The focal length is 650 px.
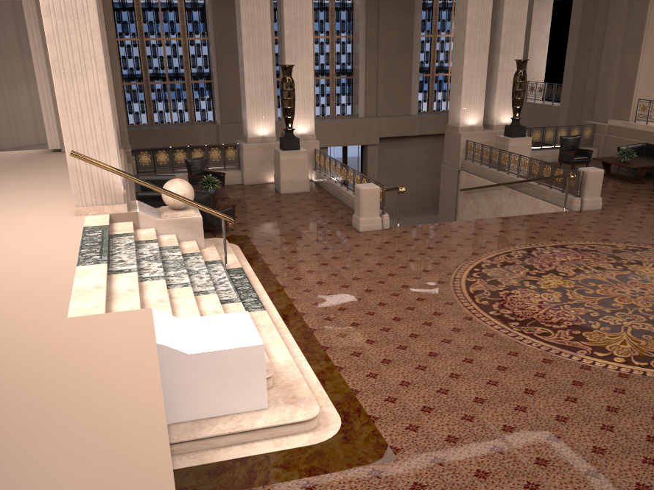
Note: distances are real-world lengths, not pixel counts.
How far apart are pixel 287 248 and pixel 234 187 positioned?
5410 mm

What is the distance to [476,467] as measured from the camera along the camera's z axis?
17.2 feet

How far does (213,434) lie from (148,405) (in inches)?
48.2

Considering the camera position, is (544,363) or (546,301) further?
(546,301)

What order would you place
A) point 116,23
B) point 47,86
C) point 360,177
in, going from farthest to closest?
point 116,23 → point 47,86 → point 360,177

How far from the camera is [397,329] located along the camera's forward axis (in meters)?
7.99

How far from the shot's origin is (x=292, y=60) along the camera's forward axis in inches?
645

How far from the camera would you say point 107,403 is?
4470mm

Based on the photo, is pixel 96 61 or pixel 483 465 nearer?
pixel 483 465

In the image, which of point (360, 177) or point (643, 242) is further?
point (360, 177)

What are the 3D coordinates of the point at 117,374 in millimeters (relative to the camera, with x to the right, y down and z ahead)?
(-1608, 988, 4895)

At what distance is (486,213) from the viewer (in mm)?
16915

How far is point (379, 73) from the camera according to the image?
24.0 meters

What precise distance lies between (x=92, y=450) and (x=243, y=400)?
6.70 ft

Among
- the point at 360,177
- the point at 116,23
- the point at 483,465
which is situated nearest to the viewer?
the point at 483,465

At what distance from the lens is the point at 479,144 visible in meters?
18.1

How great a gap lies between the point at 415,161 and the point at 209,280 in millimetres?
18307

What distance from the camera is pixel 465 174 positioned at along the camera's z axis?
58.7ft

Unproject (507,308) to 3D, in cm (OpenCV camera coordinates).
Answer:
(241, 85, 861)

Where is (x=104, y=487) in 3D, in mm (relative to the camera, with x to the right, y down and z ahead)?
(-1271, 1381, 3568)

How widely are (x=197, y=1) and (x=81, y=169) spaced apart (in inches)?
571

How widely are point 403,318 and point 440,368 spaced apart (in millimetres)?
1419

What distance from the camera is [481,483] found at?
5.04 m
